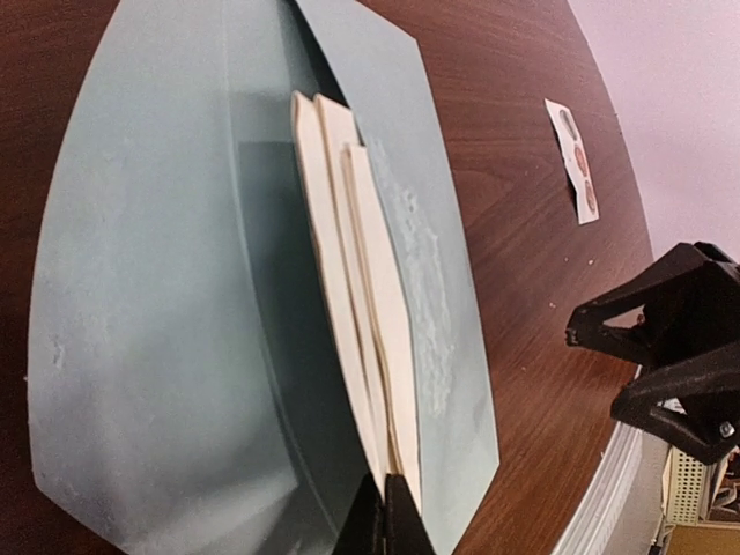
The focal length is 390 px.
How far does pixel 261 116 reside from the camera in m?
0.12

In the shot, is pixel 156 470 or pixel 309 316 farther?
pixel 309 316

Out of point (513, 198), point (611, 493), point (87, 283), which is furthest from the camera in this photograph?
point (611, 493)

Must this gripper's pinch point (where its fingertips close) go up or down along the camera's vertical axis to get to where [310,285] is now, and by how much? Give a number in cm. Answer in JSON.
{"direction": "up", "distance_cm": 5.4}

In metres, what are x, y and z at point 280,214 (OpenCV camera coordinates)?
(-0.032, -0.024, 0.122)

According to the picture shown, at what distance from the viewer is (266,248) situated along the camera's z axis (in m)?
0.12

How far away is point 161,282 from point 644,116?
0.70m

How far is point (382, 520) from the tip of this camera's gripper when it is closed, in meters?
0.02

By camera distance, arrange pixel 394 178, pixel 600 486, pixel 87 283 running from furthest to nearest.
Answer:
1. pixel 600 486
2. pixel 394 178
3. pixel 87 283

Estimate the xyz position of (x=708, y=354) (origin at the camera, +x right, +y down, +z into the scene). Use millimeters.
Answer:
(119, 23, 105)

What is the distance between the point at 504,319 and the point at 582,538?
0.25m

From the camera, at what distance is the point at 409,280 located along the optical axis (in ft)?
0.49

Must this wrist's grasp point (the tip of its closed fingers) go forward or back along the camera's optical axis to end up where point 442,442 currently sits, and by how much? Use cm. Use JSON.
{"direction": "forward", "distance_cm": 6.4}

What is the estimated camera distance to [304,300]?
0.411ft

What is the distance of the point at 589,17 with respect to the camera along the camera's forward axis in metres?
0.48

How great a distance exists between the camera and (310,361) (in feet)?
0.41

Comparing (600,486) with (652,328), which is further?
(600,486)

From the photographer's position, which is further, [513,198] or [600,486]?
[600,486]

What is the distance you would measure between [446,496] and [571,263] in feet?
0.67

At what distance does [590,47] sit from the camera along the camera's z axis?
0.50 meters

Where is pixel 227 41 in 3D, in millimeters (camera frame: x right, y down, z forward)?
(-54, -88, 111)

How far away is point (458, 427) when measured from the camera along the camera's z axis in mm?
167

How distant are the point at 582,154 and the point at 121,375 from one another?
390 millimetres

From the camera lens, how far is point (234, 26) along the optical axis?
0.370 ft

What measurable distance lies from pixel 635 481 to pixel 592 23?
0.71 metres

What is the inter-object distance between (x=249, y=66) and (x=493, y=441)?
8.00 inches

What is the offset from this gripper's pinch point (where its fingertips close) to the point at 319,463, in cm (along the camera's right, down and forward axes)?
(-2.1, 0.6, 2.8)
